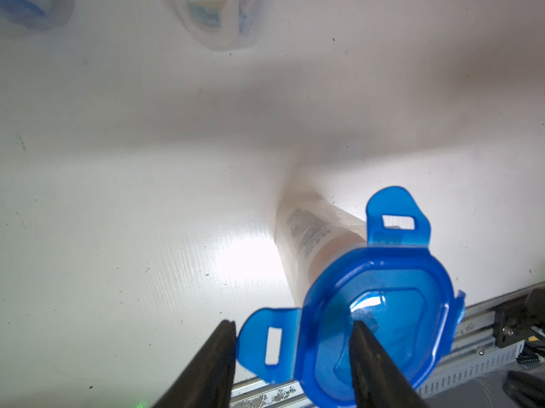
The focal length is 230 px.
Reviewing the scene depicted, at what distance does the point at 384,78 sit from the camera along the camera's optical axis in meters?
0.22

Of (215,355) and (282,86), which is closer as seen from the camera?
(215,355)

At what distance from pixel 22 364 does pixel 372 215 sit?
329 mm

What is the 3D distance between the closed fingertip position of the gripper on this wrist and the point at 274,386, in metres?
0.24

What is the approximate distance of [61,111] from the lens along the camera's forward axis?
191 millimetres

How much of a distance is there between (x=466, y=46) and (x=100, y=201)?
15.15 inches

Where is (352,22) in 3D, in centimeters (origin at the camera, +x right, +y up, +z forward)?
(7.4, 15.8, 20.5)

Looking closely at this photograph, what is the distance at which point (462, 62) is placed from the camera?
22.7 centimetres

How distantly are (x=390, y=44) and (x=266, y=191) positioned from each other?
182 millimetres

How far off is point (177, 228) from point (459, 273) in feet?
1.17

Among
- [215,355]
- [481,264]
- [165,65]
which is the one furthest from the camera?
[481,264]

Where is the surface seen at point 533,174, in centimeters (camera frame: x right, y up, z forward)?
(35.1, 3.7, 27.4)

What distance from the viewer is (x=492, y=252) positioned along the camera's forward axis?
0.955 ft

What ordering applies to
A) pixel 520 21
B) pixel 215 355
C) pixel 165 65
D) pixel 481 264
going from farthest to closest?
pixel 481 264
pixel 520 21
pixel 165 65
pixel 215 355

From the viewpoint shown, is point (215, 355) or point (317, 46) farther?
point (317, 46)

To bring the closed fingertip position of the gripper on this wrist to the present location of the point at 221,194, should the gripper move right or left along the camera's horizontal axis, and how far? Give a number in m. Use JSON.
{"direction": "left", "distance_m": 0.056}

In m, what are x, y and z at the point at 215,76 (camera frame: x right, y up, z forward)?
(-0.048, 0.102, 0.200)

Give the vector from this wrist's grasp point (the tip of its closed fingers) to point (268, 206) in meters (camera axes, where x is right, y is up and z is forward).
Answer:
(-0.012, 0.048, 0.136)

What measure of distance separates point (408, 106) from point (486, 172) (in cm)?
14.3

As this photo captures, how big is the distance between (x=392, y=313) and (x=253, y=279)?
0.17 metres

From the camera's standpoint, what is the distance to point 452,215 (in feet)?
0.88

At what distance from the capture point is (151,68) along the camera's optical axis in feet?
0.63

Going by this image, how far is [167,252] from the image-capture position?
22.6 centimetres

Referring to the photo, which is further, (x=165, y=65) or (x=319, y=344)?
(x=165, y=65)

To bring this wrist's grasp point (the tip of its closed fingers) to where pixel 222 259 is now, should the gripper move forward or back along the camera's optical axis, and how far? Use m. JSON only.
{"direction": "forward", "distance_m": 0.141}

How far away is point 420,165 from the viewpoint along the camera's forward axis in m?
0.25

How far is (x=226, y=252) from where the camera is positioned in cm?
23.5
